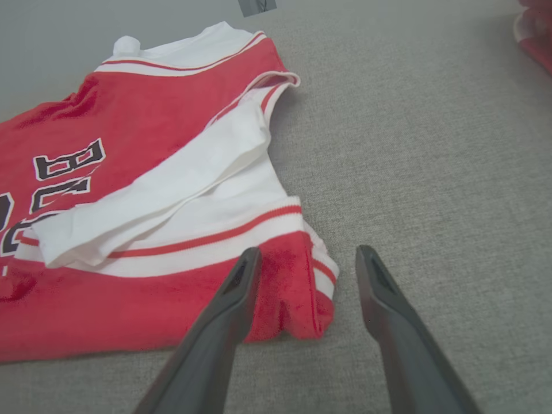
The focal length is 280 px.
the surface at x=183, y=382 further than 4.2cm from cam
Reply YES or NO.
YES
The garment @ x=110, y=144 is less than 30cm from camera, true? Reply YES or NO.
YES
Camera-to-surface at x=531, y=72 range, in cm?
15.9cm
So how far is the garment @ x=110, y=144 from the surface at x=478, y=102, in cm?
24.3cm
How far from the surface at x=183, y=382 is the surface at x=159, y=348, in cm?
8.5cm
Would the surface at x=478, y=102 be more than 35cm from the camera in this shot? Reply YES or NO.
NO
